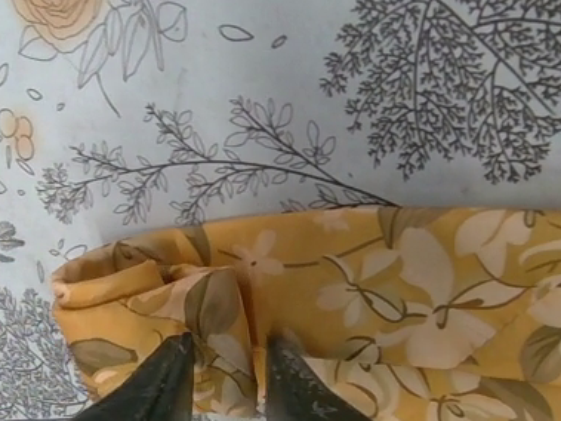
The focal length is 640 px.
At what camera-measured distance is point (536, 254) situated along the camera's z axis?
0.114 m

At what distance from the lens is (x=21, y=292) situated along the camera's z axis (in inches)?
8.31

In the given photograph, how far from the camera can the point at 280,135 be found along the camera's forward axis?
0.144 m

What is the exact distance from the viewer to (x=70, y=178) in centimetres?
18.4

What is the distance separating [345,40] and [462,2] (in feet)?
0.076

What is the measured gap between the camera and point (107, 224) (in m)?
0.180

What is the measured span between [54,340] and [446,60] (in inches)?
6.11

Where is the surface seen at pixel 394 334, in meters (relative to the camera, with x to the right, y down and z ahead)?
(0.023, 0.026, 0.132)

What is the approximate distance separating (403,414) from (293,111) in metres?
0.071

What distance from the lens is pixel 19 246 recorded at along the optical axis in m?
0.205

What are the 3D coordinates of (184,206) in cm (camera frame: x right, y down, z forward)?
(-2.5, -0.1, 16.4)

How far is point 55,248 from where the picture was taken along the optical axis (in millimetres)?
195

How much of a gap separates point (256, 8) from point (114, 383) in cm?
9.5

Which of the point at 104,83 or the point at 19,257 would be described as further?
the point at 19,257

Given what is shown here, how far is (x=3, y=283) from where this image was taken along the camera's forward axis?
0.707ft

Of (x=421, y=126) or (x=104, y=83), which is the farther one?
(x=104, y=83)

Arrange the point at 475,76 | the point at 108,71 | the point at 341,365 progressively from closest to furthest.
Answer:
the point at 475,76 < the point at 341,365 < the point at 108,71

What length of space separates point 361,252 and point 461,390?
0.035 meters

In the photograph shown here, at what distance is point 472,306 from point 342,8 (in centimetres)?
6.3

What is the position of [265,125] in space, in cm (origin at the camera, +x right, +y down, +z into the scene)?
(-0.4, -1.9, 14.6)

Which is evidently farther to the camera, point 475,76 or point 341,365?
point 341,365

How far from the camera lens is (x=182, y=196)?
163 millimetres

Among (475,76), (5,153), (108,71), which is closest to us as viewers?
(475,76)
